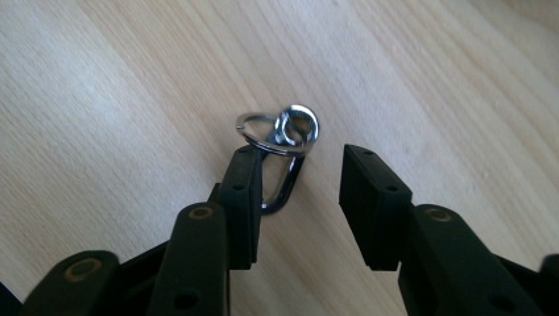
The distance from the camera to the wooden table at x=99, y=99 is 0.112 m.
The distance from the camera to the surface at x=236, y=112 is 0.119 m.
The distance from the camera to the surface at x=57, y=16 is 0.109 m.
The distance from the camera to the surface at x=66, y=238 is 0.113 m.
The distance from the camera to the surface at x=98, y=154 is 0.113 m.
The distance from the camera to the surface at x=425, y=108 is 0.129 m.
